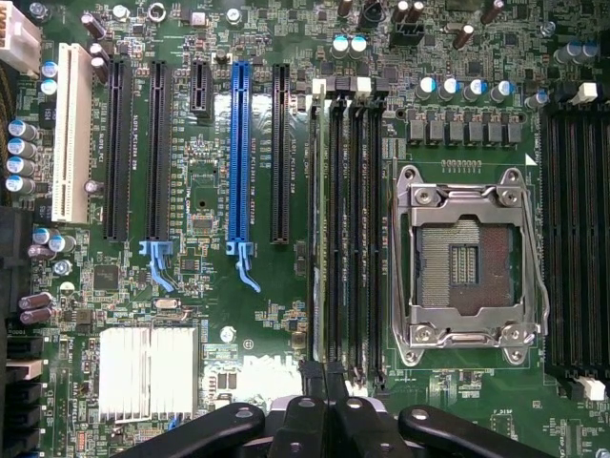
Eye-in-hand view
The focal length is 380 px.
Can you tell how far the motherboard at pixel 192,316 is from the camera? About 19.0 cm.
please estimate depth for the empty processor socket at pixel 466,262 About 19.7 cm.
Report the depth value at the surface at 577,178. About 19.9 cm.
